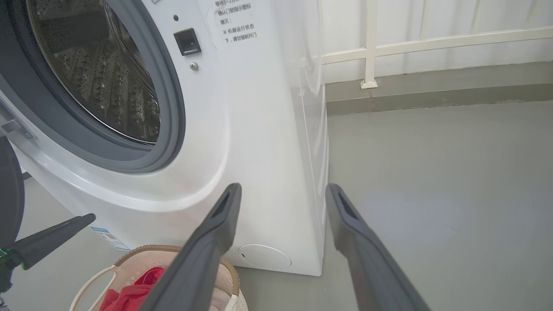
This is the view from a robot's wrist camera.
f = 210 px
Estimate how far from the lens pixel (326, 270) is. 41.1 cm
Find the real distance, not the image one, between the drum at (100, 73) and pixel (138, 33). 39.0 cm
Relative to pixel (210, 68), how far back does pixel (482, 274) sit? 14.6 cm
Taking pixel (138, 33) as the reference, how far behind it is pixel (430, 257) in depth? 19.8 cm
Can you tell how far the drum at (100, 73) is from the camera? 46.6 cm
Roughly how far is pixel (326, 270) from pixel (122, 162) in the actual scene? 40.7 cm
